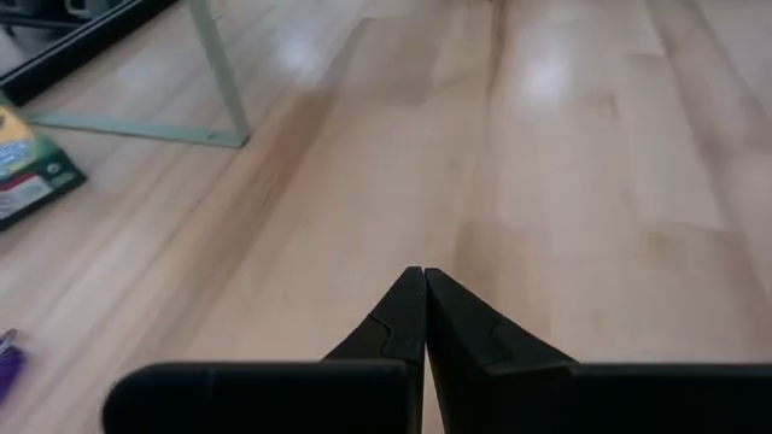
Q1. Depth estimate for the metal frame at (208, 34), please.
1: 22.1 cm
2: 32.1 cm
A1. 1: 22.1 cm

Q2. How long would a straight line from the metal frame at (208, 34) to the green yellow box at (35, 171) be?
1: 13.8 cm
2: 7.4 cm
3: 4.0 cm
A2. 1: 13.8 cm

